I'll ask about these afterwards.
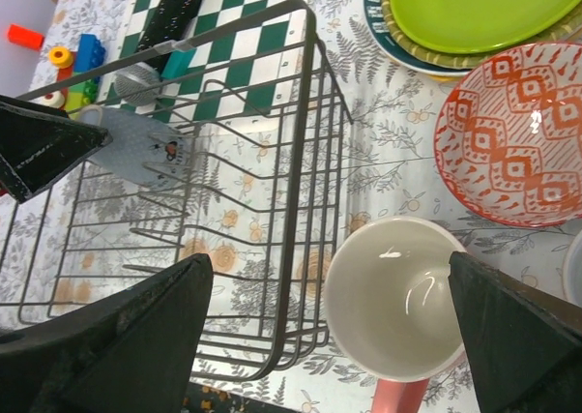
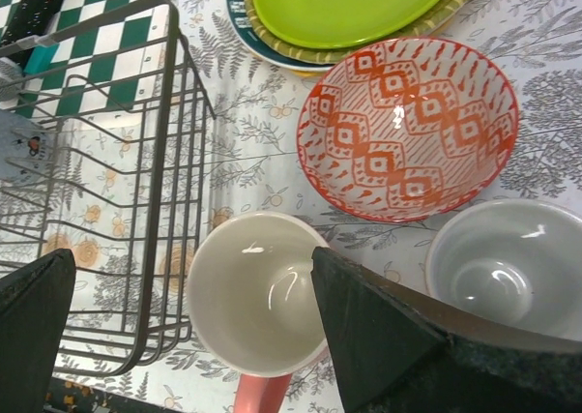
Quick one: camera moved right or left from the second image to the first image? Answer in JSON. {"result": "left"}
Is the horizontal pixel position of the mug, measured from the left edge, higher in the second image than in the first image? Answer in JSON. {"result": "no"}
